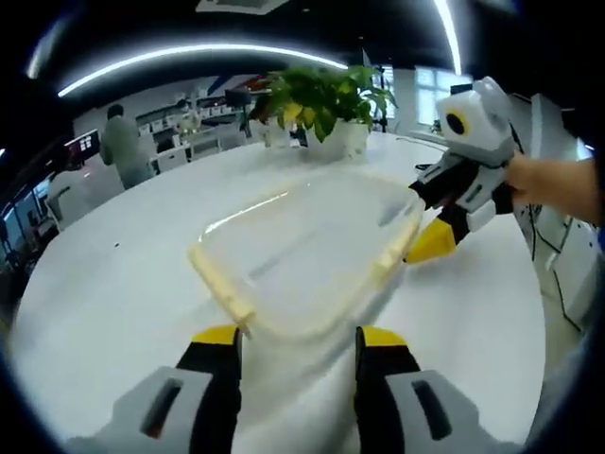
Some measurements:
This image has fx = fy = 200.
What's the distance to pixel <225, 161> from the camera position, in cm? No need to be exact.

68 centimetres.

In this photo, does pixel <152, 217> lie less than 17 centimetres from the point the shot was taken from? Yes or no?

No.

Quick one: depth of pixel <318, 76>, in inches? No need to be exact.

15 inches.

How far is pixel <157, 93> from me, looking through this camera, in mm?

3028 millimetres.

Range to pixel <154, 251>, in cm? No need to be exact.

23 centimetres.

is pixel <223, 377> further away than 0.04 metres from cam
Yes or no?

Yes.

